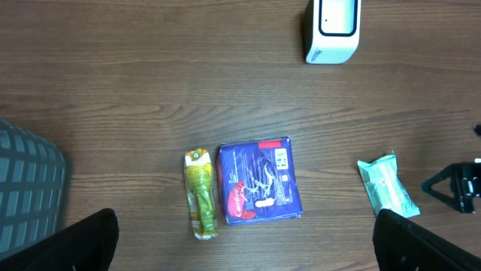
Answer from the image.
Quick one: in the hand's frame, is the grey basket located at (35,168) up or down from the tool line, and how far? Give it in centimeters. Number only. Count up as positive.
-10.2
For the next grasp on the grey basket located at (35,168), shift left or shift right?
left
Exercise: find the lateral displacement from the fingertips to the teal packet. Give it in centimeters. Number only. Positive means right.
+25.4
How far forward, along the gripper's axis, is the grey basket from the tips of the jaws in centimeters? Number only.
19.1
